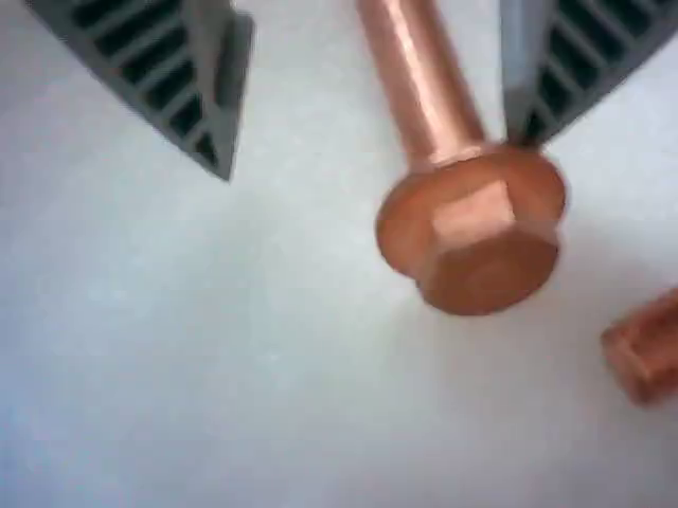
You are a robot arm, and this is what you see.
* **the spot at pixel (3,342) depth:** 5.8 in
